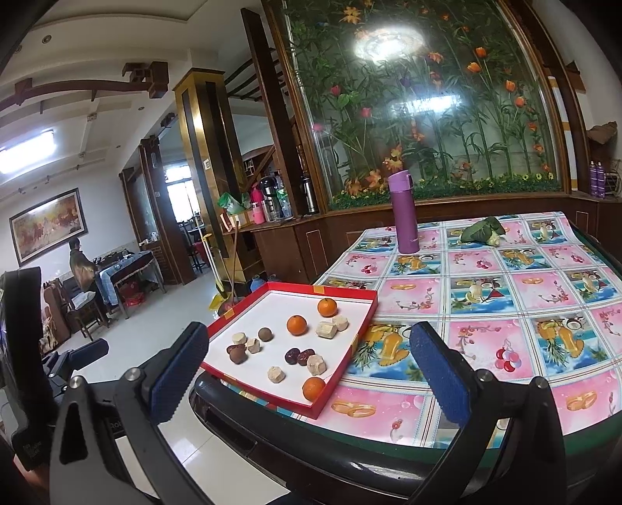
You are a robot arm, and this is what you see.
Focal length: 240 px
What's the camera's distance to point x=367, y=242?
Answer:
Looks like 0.784 meters.
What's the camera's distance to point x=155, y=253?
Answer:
Looks like 3.623 meters.
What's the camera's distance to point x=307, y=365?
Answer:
Looks like 0.303 meters.
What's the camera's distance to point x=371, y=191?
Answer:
Looks like 1.558 meters.
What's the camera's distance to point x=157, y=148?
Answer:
Looks like 3.072 meters.
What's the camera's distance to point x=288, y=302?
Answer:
Looks like 0.506 meters.
